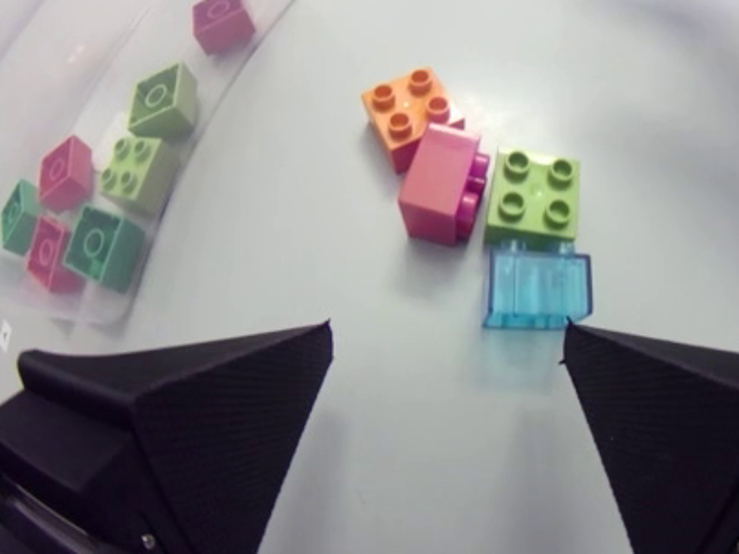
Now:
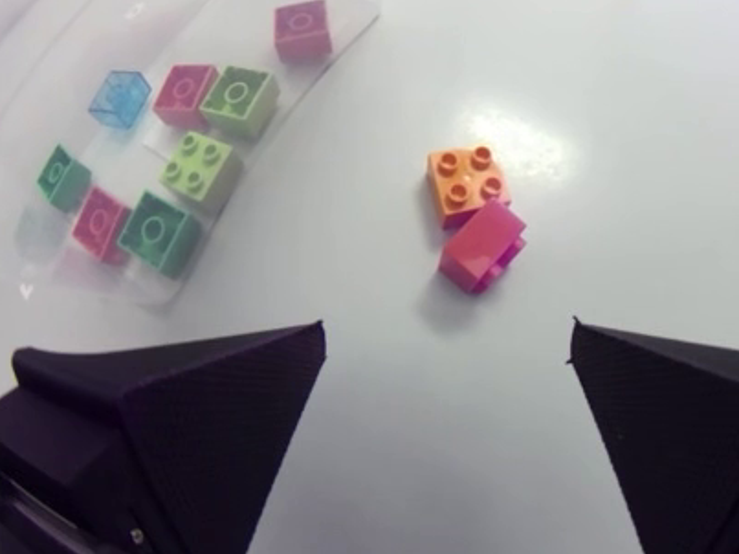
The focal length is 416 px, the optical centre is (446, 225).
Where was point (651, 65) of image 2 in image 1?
out of view
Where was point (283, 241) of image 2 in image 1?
[227, 227]
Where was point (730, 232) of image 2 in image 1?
[734, 119]
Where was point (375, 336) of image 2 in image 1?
[338, 310]
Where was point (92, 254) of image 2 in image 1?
[42, 283]
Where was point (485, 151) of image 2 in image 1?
[422, 74]
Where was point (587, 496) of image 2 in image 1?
hidden
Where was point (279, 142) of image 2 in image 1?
[214, 129]
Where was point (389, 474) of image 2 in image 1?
[386, 475]
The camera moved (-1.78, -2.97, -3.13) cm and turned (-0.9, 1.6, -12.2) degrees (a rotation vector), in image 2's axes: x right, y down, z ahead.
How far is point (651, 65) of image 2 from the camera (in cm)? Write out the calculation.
Match in image 1: out of view, so can't triangulate
Estimated depth ≈ 25.1 cm
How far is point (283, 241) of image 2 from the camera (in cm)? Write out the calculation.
Match in image 1: (227, 227)
Lens distortion: too large to triangulate
Estimated depth ≈ 19.1 cm
